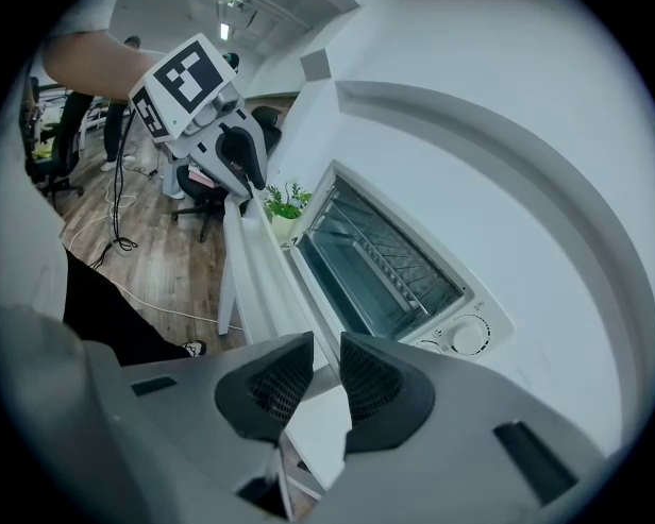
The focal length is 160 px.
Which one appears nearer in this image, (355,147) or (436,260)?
(436,260)

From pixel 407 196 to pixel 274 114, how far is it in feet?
4.066

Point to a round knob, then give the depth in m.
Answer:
(469,335), 0.142 m

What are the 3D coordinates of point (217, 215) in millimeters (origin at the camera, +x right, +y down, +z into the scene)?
(-1085, -455, 1366)

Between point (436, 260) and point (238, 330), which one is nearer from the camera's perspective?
point (436, 260)

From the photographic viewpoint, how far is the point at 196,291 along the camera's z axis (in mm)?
869

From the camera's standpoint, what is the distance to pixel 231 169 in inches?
6.46

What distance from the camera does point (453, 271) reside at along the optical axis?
168 millimetres

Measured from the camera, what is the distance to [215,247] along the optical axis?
46.33 inches

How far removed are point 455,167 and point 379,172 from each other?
0.348 metres

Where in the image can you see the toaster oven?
(389, 267)

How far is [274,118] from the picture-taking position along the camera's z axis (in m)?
0.987

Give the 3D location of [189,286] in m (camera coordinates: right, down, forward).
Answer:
(-0.904, 0.167, 0.863)

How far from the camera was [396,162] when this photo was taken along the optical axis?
0.635 meters

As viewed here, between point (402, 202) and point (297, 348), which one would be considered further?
point (402, 202)

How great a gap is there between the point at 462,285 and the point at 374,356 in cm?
16.9

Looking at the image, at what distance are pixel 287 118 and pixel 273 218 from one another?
3.974 feet

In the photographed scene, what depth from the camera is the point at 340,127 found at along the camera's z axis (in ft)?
2.819

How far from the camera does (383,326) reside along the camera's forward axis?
0.967 ft
